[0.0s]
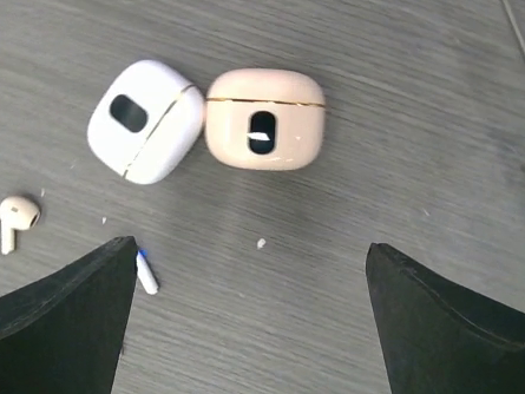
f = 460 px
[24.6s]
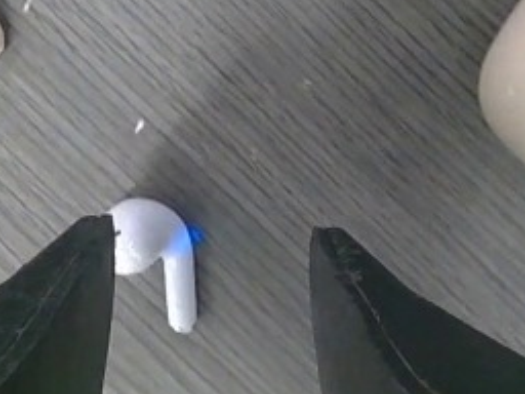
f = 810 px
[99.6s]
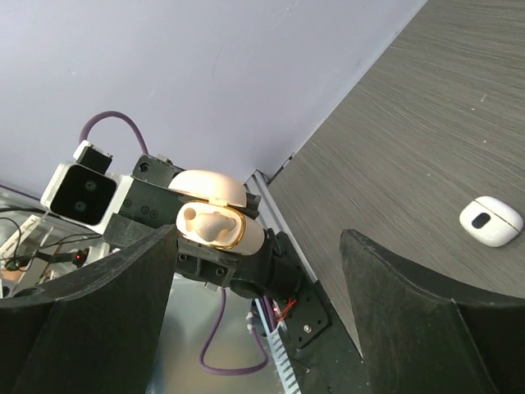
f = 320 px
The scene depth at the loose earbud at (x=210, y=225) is 16.1 cm.
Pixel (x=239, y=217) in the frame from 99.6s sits 16.4 cm from the camera.
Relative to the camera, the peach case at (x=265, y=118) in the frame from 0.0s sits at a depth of 19.9 cm.
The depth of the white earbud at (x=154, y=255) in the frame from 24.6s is 16.6 cm.
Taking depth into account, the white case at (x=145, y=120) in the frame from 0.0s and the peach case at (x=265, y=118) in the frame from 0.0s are 5.3 cm apart.
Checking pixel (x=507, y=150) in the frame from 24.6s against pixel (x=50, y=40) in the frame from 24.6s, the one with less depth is pixel (x=507, y=150) in the frame from 24.6s.
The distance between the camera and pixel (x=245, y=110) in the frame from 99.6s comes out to 66.5 cm.
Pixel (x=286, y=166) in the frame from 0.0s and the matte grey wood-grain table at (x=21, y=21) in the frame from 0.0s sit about 14.9 cm from each other.
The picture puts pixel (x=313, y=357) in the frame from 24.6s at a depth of 17.5 cm.
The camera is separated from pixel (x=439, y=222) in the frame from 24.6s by 16.1 cm.
